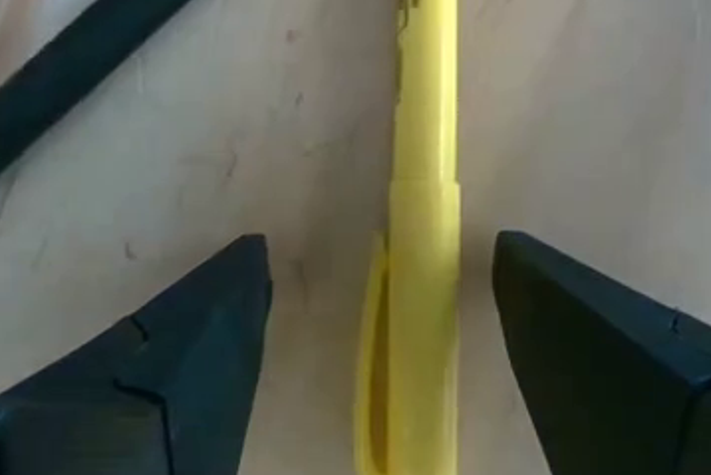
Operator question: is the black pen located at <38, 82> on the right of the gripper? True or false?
false

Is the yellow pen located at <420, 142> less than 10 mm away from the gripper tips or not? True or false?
false

